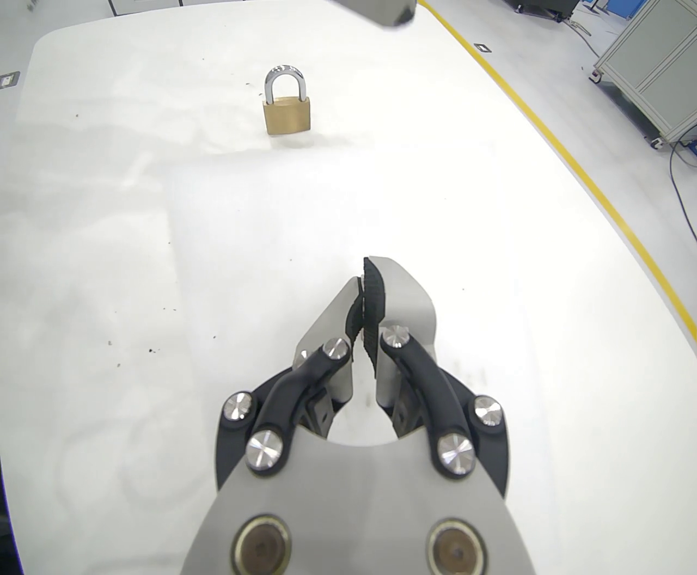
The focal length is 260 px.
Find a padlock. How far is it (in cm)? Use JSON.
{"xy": [286, 116], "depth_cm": 25.3}
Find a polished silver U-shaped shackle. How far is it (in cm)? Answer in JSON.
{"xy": [286, 70], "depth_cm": 23.0}
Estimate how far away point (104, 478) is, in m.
0.135
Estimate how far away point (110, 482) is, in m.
0.135
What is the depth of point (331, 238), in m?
0.225
